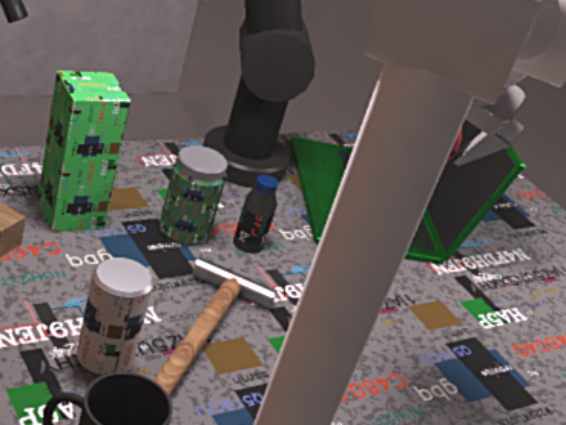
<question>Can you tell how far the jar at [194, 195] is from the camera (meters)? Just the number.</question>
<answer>1.2</answer>
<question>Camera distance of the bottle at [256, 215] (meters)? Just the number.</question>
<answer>1.3</answer>
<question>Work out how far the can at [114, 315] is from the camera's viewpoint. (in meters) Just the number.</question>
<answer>1.0</answer>
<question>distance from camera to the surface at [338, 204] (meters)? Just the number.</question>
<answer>0.6</answer>
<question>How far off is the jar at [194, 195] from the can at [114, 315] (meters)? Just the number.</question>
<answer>0.3</answer>
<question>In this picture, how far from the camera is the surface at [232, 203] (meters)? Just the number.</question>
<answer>1.4</answer>
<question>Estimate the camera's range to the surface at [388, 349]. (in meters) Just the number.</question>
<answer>1.2</answer>
